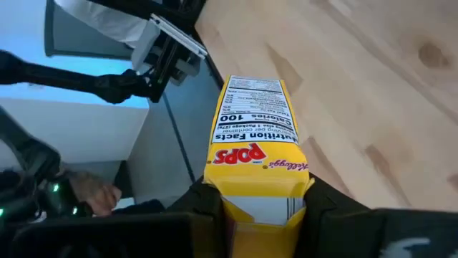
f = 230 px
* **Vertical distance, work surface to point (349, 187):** 0 mm
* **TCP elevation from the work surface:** 224 mm
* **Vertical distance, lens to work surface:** 304 mm
